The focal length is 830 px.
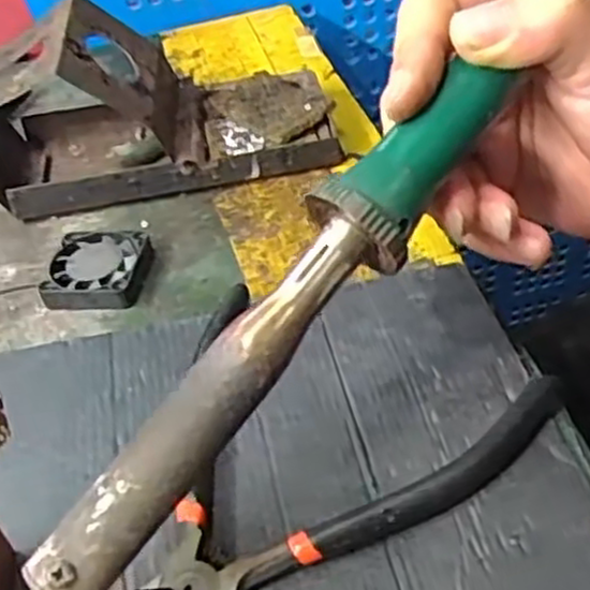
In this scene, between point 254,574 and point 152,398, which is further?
point 152,398

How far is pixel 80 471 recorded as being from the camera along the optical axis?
28.8 cm

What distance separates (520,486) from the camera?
0.864 feet

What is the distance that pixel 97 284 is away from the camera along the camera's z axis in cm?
35.4

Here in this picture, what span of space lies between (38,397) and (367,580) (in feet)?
0.474

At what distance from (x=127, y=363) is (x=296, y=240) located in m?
0.097

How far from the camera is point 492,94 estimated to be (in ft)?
0.766

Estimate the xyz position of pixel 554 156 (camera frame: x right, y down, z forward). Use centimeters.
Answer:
(8.9, -4.8, 28.1)

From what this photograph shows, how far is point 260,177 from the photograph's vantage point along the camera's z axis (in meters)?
0.406

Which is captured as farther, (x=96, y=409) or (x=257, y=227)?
(x=257, y=227)

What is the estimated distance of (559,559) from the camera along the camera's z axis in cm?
24.3

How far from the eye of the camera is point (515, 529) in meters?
0.253

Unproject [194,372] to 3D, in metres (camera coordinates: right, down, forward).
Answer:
(-0.026, 0.020, 0.216)

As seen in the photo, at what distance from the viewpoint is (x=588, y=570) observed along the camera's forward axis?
0.785 ft

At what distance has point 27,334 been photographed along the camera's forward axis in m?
0.350

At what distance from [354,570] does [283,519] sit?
2.9cm

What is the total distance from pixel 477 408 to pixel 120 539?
0.443ft

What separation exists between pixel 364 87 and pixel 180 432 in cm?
47.6

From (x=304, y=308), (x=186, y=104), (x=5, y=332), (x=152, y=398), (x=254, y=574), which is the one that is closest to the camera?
(x=304, y=308)

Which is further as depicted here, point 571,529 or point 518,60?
point 571,529

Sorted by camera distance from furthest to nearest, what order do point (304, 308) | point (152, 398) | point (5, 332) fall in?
point (5, 332) > point (152, 398) > point (304, 308)

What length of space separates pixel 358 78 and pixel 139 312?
1.155 feet

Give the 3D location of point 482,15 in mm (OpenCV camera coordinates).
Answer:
(52, -78, 227)
